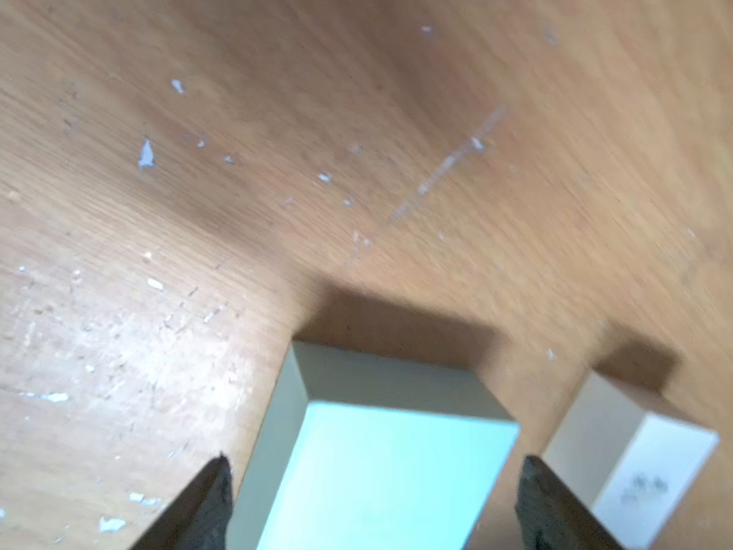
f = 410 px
**Question:** The small white box at (627, 451) closer than 0.097 m to the fingertips?
**Answer:** no

